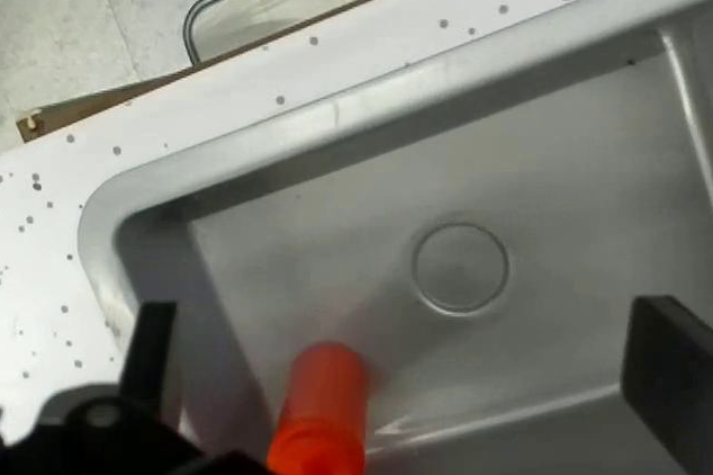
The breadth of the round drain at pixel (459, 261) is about 3.8 cm.
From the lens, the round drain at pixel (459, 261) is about 34.4 cm away.
